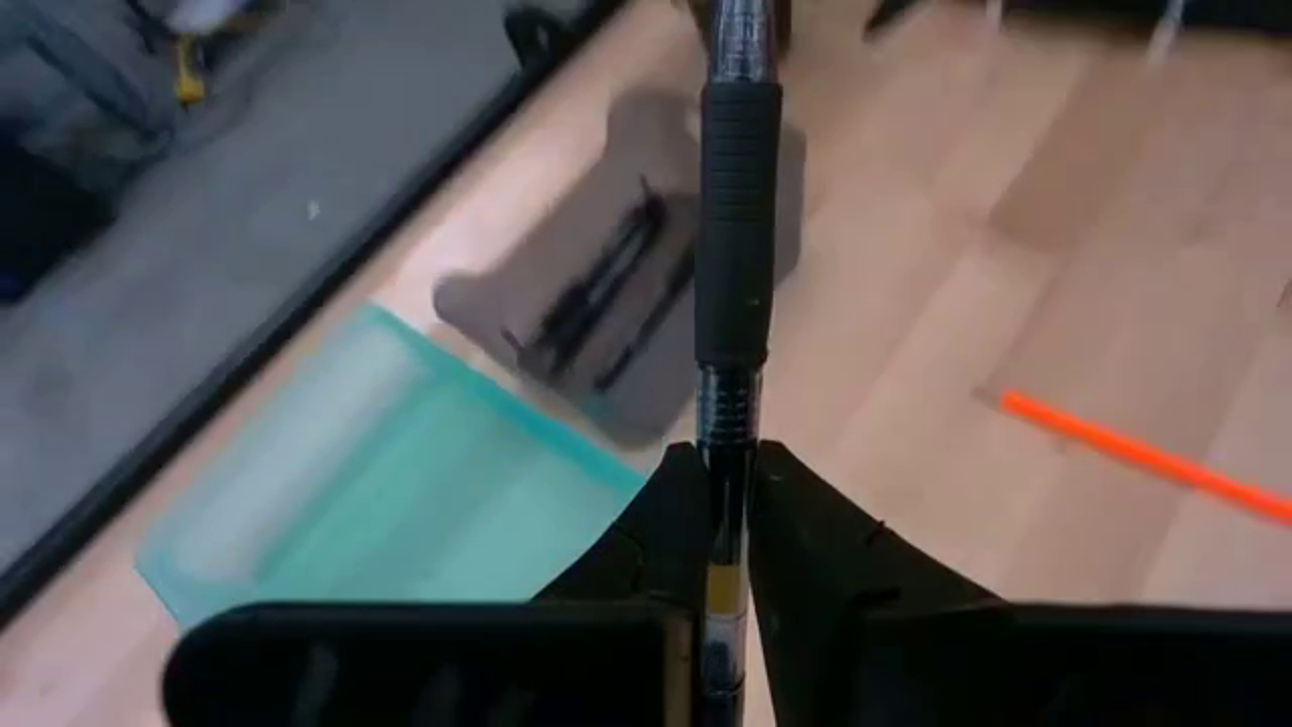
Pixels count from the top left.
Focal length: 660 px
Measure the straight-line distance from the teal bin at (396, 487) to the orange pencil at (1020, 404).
The segment joining the teal bin at (396, 487) and the orange pencil at (1020, 404) has a length of 35.7 cm.
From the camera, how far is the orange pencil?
The scene depth at the orange pencil is 33.2 cm.
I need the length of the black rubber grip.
The physical length of the black rubber grip comes to roughly 3.7 cm.
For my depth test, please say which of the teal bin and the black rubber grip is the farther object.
Between the black rubber grip and the teal bin, the one that lies farther from the camera is the teal bin.
